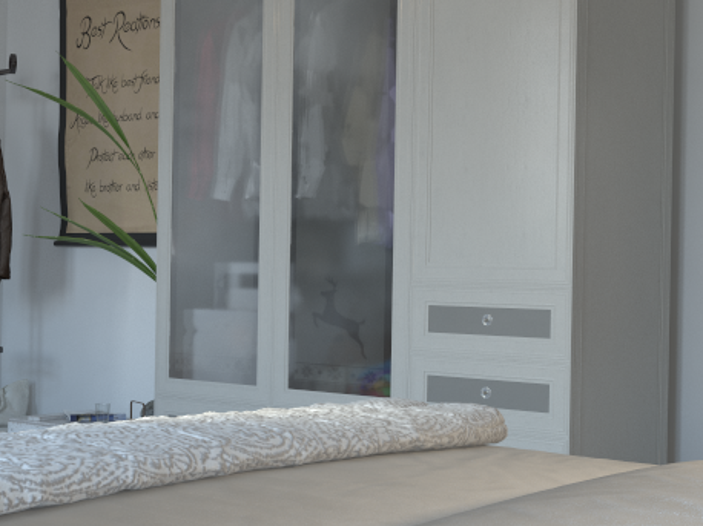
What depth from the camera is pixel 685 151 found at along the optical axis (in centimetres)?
414

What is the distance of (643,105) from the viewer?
387 centimetres

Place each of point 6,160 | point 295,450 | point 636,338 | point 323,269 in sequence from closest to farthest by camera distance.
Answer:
1. point 295,450
2. point 636,338
3. point 6,160
4. point 323,269

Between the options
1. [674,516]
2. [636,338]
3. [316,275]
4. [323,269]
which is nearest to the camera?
[674,516]

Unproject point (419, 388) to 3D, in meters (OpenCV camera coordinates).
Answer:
(0.18, 0.34, 3.77)

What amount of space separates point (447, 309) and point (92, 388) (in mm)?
2279

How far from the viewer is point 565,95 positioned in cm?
354

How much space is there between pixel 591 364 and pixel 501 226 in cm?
43

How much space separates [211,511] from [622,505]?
0.43m

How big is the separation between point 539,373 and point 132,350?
229 centimetres

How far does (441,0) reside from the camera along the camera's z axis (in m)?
3.75

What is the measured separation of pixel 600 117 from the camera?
365 cm

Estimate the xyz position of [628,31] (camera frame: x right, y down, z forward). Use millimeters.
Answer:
(738, -623, 3783)

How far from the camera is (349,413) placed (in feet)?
6.63

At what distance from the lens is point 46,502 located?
138 cm

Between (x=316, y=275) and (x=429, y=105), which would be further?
(x=316, y=275)

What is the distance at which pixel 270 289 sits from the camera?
13.3 ft

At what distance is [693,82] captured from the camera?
4128 millimetres

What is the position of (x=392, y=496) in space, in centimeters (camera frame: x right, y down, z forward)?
(5, 26, 156)

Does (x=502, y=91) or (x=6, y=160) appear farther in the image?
(x=6, y=160)

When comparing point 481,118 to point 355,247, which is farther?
point 355,247

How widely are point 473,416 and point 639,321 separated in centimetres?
182

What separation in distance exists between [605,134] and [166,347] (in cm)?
152
